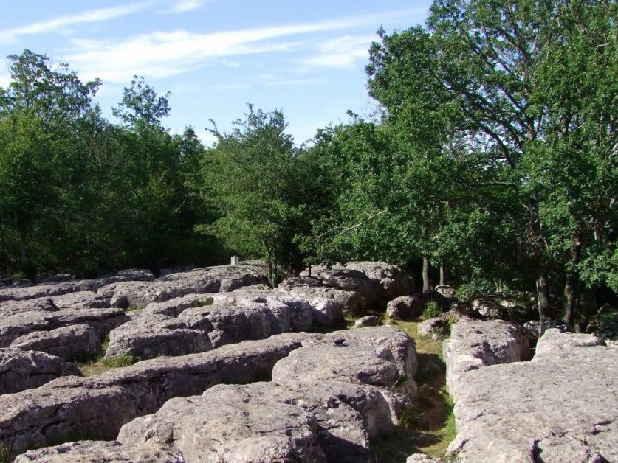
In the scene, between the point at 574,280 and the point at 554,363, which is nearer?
the point at 554,363

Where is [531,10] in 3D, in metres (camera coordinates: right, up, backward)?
(5.07, 5.08, -18.37)

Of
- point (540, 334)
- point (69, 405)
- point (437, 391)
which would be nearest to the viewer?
point (69, 405)

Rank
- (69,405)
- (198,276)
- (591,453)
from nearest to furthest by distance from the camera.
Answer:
(591,453)
(69,405)
(198,276)

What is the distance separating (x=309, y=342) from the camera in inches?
563

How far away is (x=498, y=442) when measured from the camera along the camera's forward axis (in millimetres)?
8023

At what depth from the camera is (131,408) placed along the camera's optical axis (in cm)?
1058

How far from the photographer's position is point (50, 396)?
387 inches

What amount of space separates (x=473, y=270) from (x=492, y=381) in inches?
299

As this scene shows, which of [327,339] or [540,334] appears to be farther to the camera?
[540,334]

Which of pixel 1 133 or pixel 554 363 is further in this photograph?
pixel 1 133

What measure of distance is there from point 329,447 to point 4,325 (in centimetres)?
845

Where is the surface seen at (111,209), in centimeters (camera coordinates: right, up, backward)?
(-826, 92, -3101)

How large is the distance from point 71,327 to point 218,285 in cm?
865

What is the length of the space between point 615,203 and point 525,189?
184 cm

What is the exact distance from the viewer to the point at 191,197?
3550cm

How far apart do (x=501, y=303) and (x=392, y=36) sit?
7.70m

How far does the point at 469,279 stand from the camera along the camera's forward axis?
19.1 m

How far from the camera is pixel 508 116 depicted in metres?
18.9

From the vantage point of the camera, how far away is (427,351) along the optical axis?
17.1m

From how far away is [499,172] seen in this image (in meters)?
18.0

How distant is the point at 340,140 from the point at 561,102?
5068mm

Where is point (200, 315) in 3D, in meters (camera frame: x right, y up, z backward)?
(-2.35, -1.83, -16.08)
